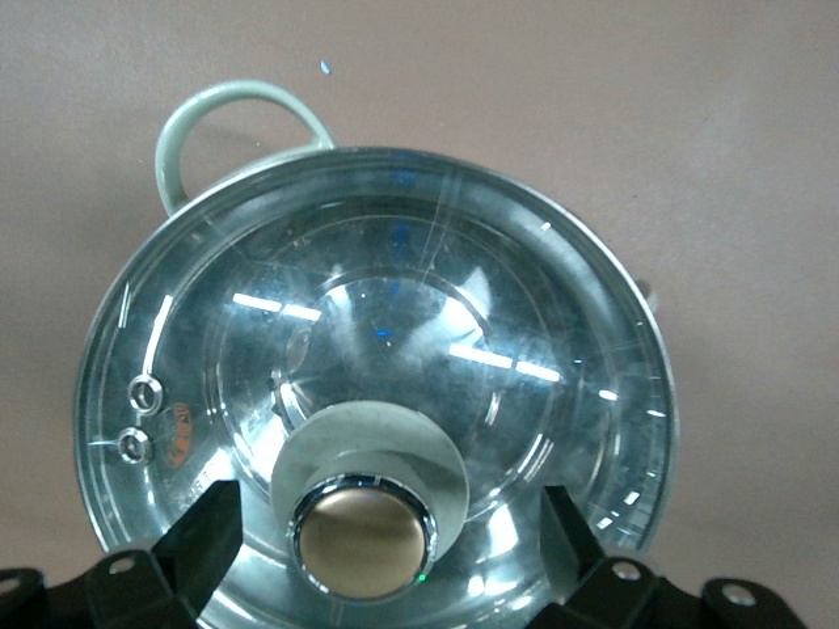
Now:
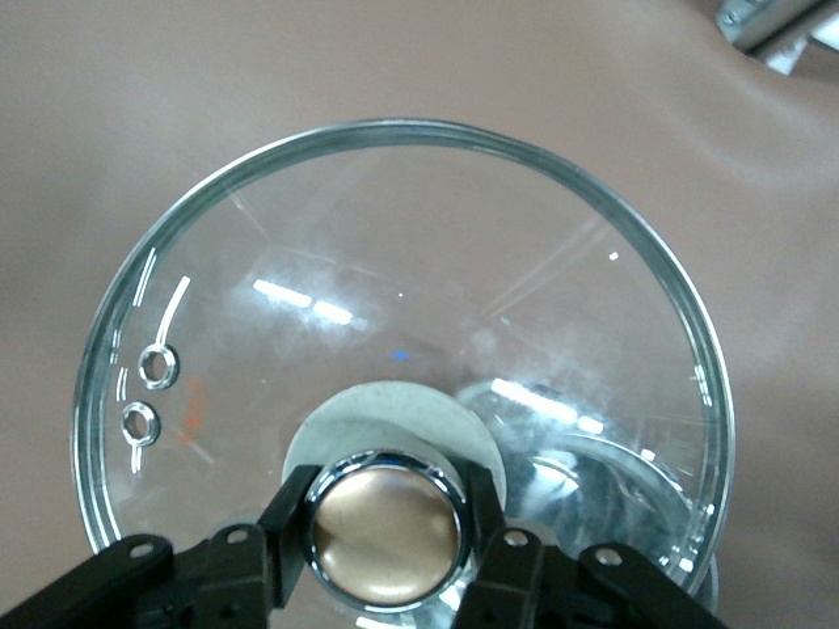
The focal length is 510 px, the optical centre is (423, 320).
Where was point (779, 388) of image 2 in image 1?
[758, 117]
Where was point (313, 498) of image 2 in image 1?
moved
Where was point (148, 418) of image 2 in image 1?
moved
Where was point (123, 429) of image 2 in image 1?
moved
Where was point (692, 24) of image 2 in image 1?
out of view
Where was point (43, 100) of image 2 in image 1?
out of view
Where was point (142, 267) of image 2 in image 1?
moved
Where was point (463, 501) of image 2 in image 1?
moved
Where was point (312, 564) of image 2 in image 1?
moved
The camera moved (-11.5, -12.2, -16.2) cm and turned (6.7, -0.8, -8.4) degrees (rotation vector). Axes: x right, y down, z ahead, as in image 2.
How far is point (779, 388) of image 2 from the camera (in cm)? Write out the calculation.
Same point in image 1: (758, 117)
Lens distortion: small
Corrected for the turn = (758, 117) rotated by (-6.7, 0.8, 8.4) degrees = (778, 231)
Disparity in y = 231 − 388 = -157 px
Pixels from centre = 231 − 320 = -89 px
Depth = (focal length × move down − pixels from centre × move ahead) / disparity = (510 × (-12.2) − (-89) × (-16.2)) / (-157) = (-6222 − 1441.8) / (-157) = -7663.8 / (-157) = 48.8 cm
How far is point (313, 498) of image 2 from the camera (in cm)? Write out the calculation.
Same point in image 1: it moved, so can't triangulate
Depth ≈ 12.9 cm
